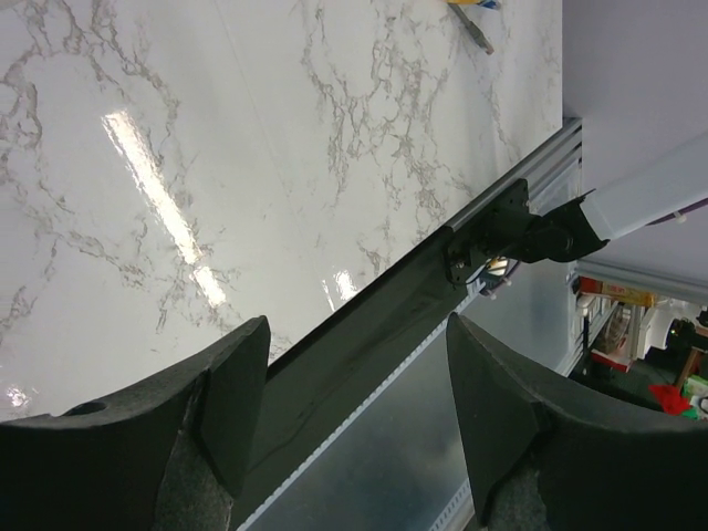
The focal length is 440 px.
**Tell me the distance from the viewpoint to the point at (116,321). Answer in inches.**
11.4

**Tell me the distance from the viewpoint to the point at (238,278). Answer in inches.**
13.7

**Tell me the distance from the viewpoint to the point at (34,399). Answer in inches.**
10.5

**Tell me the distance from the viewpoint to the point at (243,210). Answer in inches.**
13.3

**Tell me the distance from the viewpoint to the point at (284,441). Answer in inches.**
16.5

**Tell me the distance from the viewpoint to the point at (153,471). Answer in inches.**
2.6

